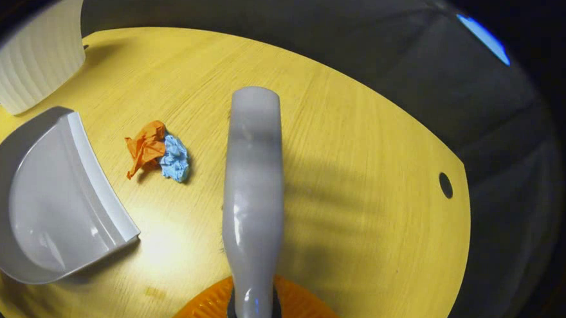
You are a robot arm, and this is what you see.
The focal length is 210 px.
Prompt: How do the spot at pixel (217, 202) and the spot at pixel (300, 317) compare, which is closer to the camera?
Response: the spot at pixel (300, 317)

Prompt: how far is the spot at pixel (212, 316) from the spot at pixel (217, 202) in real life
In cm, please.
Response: 12 cm

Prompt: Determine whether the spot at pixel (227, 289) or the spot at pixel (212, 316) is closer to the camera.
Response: the spot at pixel (212, 316)

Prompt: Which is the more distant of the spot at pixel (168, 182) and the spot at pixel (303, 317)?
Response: the spot at pixel (168, 182)

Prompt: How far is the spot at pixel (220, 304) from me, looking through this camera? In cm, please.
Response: 7 cm

